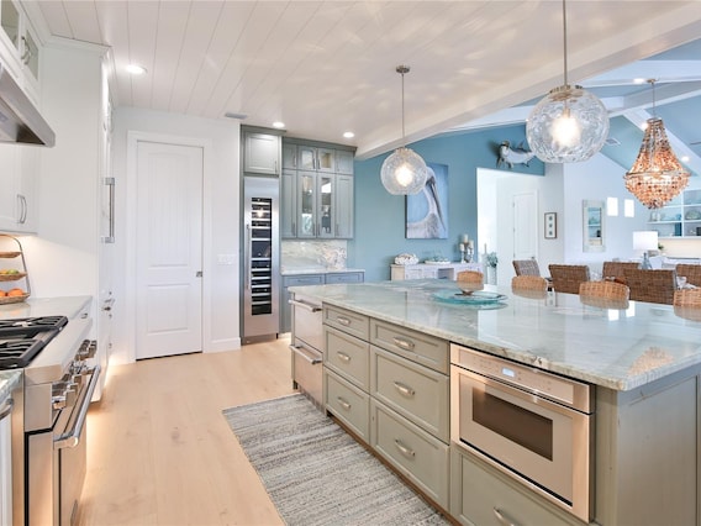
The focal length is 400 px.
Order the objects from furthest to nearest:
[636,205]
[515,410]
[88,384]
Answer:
1. [636,205]
2. [88,384]
3. [515,410]

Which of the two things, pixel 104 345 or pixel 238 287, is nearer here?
pixel 104 345

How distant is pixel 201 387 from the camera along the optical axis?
3591 millimetres

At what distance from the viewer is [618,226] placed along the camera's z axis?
29.0ft

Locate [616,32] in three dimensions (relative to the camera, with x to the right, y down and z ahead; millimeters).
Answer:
(1817, -1571, 2689)

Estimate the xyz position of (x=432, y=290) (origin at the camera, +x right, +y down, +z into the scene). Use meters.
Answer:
(0.61, 0.21, 2.97)

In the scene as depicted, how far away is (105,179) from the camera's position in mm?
3275

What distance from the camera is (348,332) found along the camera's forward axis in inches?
97.3

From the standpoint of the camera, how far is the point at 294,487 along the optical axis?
6.86ft

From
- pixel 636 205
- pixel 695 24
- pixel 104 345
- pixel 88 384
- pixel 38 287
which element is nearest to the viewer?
pixel 88 384

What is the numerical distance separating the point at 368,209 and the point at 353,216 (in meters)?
0.37

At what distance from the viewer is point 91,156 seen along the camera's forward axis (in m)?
2.92

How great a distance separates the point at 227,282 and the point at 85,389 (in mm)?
3086

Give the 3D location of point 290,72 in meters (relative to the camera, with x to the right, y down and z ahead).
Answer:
(-0.50, -1.62, 3.45)

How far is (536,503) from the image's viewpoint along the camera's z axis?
131 centimetres

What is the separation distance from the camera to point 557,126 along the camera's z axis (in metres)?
2.29

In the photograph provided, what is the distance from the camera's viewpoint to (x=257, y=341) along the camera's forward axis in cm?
518

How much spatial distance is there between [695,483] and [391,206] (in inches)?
213

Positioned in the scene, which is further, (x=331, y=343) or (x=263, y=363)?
(x=263, y=363)

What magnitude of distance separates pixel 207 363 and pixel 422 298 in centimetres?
273

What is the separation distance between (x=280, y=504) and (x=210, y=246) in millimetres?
3331

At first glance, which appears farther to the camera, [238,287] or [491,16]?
[238,287]

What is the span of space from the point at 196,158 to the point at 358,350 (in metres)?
3.40
